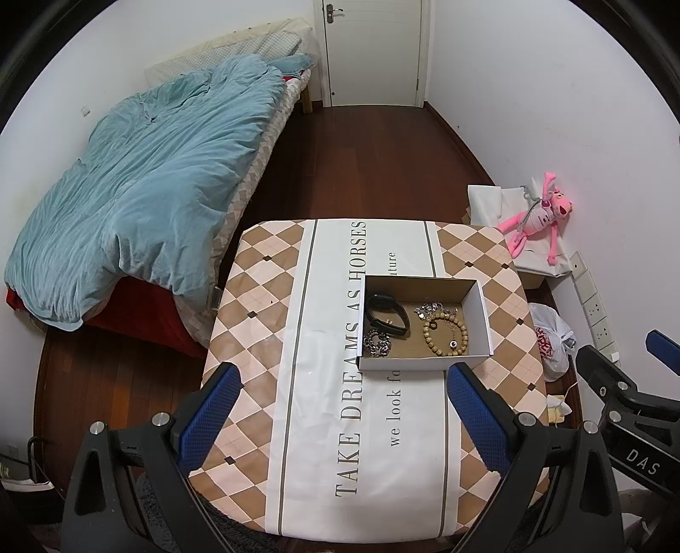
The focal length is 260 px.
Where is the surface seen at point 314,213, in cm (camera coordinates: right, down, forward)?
(-12.7, -35.5, 117.9)

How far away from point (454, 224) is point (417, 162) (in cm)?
110.6

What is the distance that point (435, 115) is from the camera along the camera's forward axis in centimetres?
173.6

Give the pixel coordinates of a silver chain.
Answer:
(376,343)

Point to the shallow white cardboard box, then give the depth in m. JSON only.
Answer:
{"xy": [425, 328], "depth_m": 0.385}

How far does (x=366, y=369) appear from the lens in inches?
13.96

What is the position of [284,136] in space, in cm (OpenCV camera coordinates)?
(-41.7, -111.9, 164.8)

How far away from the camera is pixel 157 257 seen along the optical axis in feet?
1.233

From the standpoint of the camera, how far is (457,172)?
134.5cm

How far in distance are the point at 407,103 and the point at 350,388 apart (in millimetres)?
2482

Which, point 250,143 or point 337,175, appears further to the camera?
point 337,175

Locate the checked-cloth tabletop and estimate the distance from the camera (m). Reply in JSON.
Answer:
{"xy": [253, 408], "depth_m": 0.337}

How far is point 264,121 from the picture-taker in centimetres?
72.3

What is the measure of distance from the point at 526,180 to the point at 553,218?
1.004ft

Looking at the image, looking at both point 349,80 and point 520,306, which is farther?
point 349,80

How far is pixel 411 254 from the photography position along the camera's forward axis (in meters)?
0.469

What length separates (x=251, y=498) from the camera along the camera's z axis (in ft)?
0.862

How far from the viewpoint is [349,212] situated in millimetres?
1170

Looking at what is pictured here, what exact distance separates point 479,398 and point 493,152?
4.874 ft

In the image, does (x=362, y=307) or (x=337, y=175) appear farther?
(x=337, y=175)

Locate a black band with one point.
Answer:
(388, 316)
